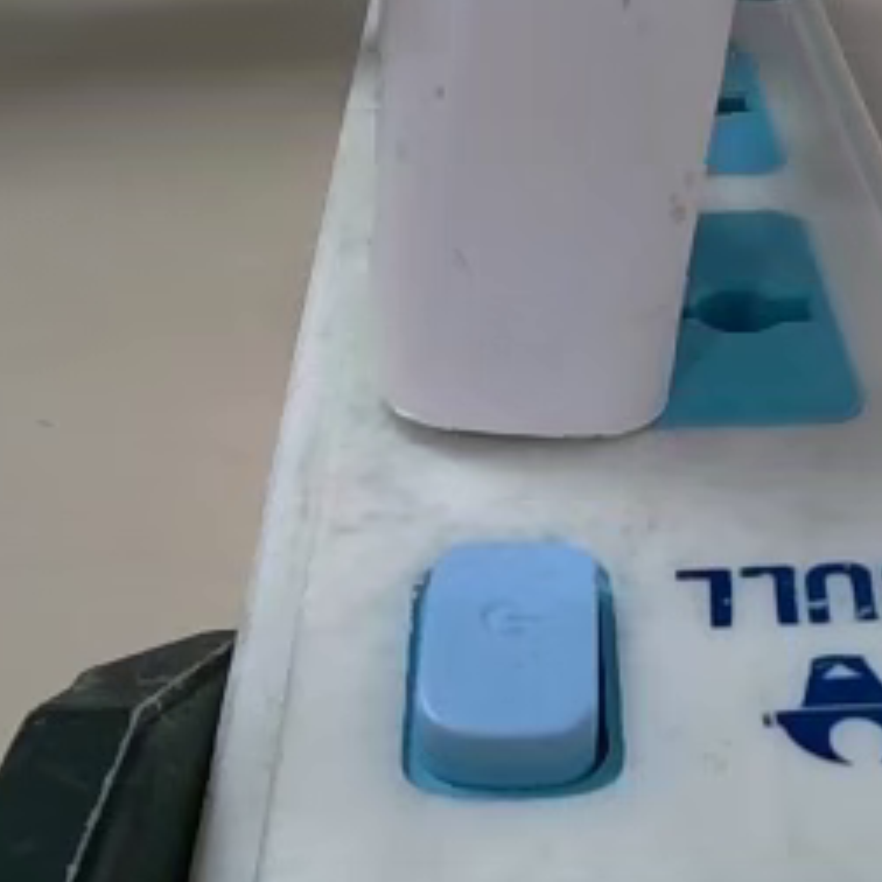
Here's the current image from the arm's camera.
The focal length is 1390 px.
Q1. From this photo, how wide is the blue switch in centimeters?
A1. About 1.2 centimeters, judging by the image.

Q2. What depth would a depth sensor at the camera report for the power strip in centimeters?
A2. I'd say 7.9 centimeters.

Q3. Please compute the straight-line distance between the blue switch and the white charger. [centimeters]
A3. I get 3.5 centimeters.

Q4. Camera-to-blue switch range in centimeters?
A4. About 8.0 centimeters from the camera.

